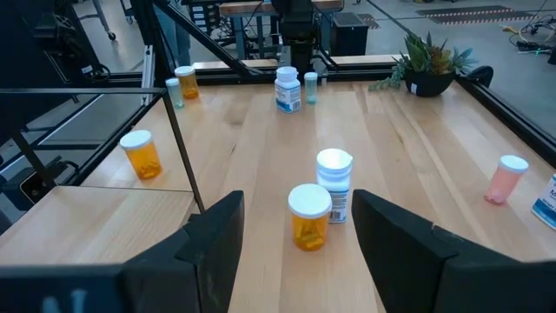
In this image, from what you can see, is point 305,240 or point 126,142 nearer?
point 305,240

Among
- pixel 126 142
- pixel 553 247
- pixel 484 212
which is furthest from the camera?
pixel 126 142

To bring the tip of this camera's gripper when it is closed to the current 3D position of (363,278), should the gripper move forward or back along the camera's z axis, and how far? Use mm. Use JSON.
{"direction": "forward", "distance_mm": 180}

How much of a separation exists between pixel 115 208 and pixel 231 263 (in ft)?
1.009

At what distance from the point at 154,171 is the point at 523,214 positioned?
1.673 ft

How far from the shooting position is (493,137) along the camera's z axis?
0.469 meters

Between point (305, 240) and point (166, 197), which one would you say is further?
point (166, 197)

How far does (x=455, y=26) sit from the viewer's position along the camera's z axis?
4.363 meters

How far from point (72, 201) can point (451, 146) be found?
557mm

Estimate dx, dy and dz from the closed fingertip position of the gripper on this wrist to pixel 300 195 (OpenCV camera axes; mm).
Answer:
(13, 22, 191)

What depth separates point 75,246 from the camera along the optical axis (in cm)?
29.0

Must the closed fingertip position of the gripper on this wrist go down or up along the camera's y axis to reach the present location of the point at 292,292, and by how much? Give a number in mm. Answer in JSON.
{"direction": "down", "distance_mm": 119}

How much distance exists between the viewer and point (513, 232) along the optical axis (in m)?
0.320

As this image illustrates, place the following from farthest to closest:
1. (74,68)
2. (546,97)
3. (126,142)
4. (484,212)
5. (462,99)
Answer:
(546,97) > (74,68) > (462,99) > (126,142) > (484,212)

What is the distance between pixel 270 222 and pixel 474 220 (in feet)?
0.817

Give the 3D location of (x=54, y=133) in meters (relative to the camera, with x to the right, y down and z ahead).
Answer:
(-1.844, -0.191, 2.285)

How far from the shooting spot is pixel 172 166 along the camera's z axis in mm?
466

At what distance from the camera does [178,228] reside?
30.2 cm

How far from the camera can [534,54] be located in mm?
3357

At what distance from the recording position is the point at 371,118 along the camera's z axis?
0.548 meters

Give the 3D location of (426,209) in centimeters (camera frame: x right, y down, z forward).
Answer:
(18.9, 6.7, 35.7)

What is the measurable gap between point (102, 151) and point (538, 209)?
0.661 metres

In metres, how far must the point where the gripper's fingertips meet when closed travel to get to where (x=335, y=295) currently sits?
0.211

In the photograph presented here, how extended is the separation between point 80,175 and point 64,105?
2897 millimetres

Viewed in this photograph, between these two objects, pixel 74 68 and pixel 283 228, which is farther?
pixel 74 68

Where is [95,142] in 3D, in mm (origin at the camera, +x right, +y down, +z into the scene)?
(-1404, -112, 2143)

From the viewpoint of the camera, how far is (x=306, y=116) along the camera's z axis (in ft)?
1.877
